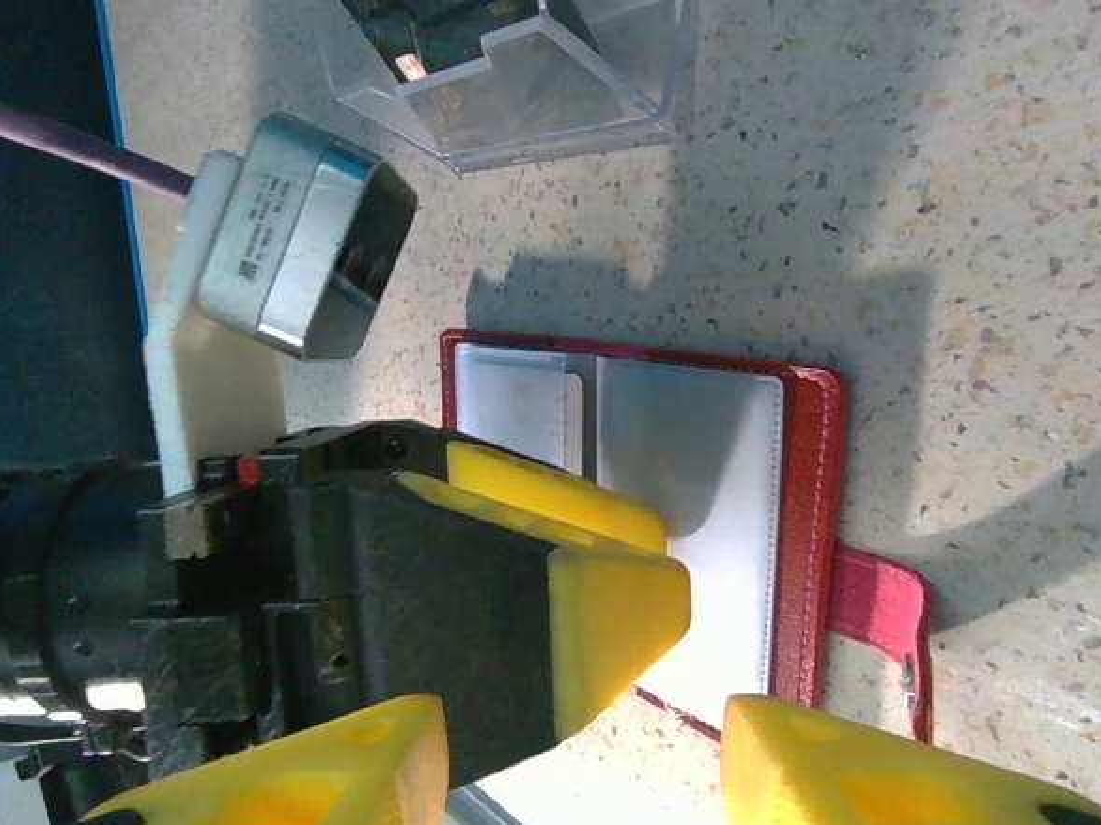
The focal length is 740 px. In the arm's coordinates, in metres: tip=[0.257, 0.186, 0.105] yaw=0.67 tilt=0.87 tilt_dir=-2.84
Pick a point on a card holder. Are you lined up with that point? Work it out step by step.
Card holder: at (701, 489)
Going straight down, the gripper lands at: (916, 562)
Offset right in the image: about -0.053 m
Offset up in the image: about 0.009 m
Image right, in the arm's axes = (cos(yaw), sin(yaw)) = (cos(0.67), sin(0.67)) = (0.784, 0.621)
Image up, in the arm's axes = (-sin(yaw), cos(yaw)) = (-0.621, 0.784)
Move = offset right * image right + offset up * image up = -0.053 * (0.784, 0.621) + 0.009 * (-0.621, 0.784) = (-0.047, -0.026) m
Target = tip + move = (0.257, 0.186) + (-0.047, -0.026) = (0.210, 0.160) m
Length of the move = sqrt((-0.047)^2 + (-0.026)^2) = 0.054 m
Lined up (within 0.02 m)? 0.054 >= 0.02, so no
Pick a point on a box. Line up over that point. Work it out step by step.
Box: at (534, 77)
Going straight down, the gripper lands at: (916, 562)
Offset right in the image: about -0.084 m
Offset up in the image: about 0.110 m
Image right, in the arm's axes = (cos(yaw), sin(yaw)) = (cos(0.67), sin(0.67)) = (0.784, 0.621)
Image up, in the arm's axes = (-sin(yaw), cos(yaw)) = (-0.621, 0.784)
Move = offset right * image right + offset up * image up = -0.084 * (0.784, 0.621) + 0.110 * (-0.621, 0.784) = (-0.134, 0.034) m
Target = tip + move = (0.257, 0.186) + (-0.134, 0.034) = (0.123, 0.220) m
Length of the move = sqrt((-0.134)^2 + 0.034^2) = 0.138 m
Lined up already (within 0.02 m)? 0.138 >= 0.02, so no
